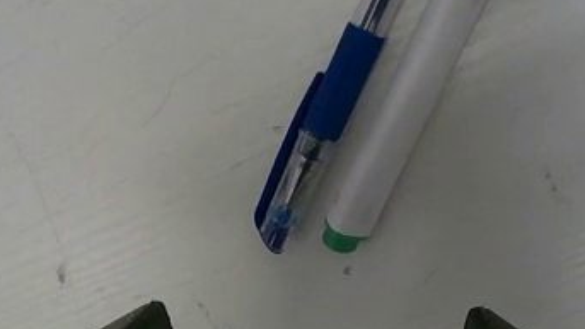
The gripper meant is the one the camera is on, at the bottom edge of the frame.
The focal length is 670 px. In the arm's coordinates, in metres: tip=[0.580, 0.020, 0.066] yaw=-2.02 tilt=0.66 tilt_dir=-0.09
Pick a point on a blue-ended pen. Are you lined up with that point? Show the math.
Blue-ended pen: pixel (318, 125)
Going straight down, the gripper lands at: (365, 264)
Error right in the picture ≈ -0.011 m
Error up in the picture ≈ 0.040 m
Picture right, in the arm's axes = (cos(yaw), sin(yaw)) = (cos(-2.02), sin(-2.02)) = (-0.434, -0.901)
Picture up, in the arm's axes = (-sin(yaw), cos(yaw)) = (0.901, -0.434)
Move = error right × picture right + error up × picture up = -0.011 × (-0.434, -0.901) + 0.040 × (0.901, -0.434) = (0.041, -0.007) m
Goal = tip + move = (0.580, 0.020) + (0.041, -0.007) = (0.621, 0.013) m
Distance to move = √(0.041² + (-0.007)²) = 0.042 m
Lined up (within 0.02 m)? 0.042 ≥ 0.02, so no
